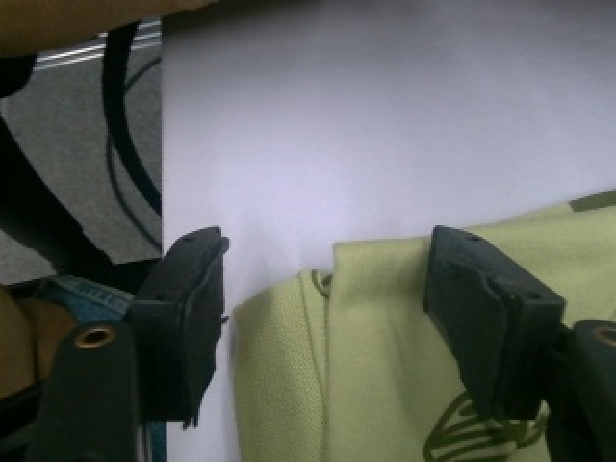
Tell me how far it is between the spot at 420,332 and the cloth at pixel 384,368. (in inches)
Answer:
0.4 inches
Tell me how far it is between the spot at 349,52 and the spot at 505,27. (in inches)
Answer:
2.0 inches
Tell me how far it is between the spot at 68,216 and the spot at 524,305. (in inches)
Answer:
15.8 inches
